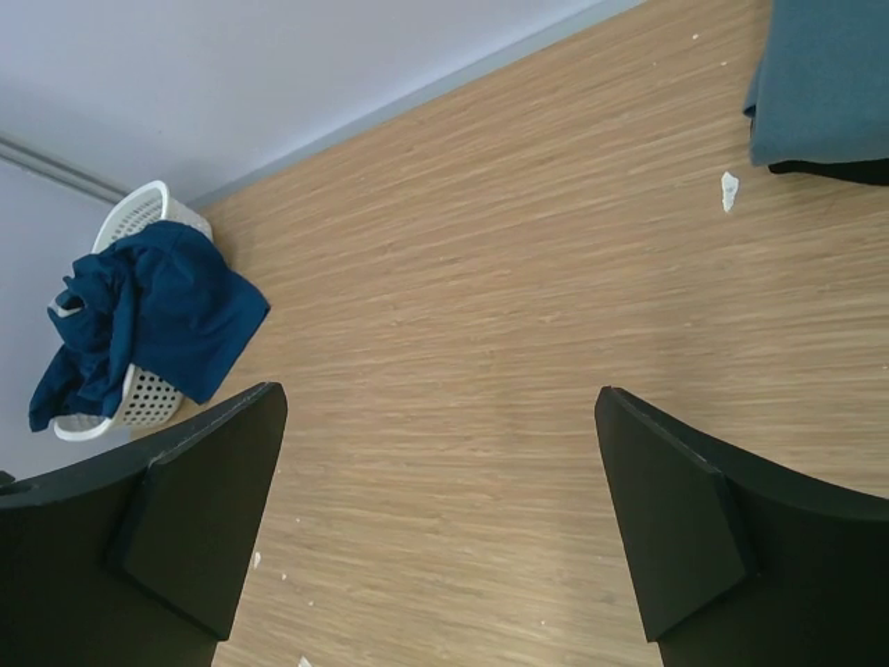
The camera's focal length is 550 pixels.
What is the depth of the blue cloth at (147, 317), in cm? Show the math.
Physical size ~ 24.0 cm
Opposite edges: (59, 332), (262, 298)
Apparent size = sqrt((262 - 59)**2 + (332 - 298)**2) = 206 px
Distance from the camera = focal length * physical size / apparent size = 550 * 24.0 / 206 = 64.1 cm
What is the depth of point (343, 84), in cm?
60.2
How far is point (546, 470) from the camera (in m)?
0.385
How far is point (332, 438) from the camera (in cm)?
52.6
